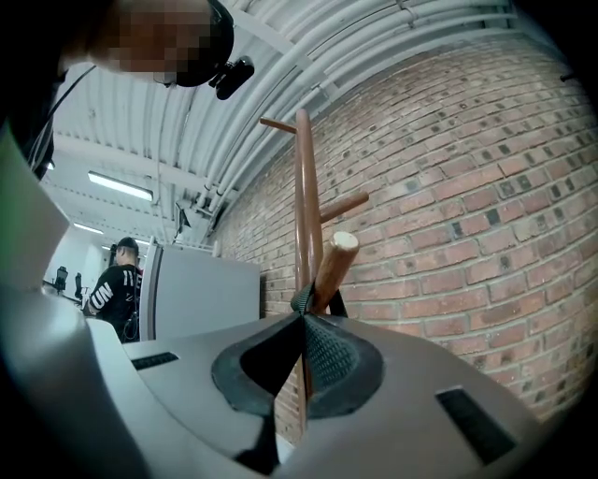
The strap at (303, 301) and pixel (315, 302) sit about 11 mm from each other.
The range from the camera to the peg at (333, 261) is 92 mm.
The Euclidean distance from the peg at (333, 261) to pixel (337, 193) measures 536 mm.
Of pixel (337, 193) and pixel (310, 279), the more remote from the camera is pixel (337, 193).
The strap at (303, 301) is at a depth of 108 mm.
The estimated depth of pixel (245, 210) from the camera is 1384 mm.
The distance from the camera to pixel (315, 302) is 110 mm.
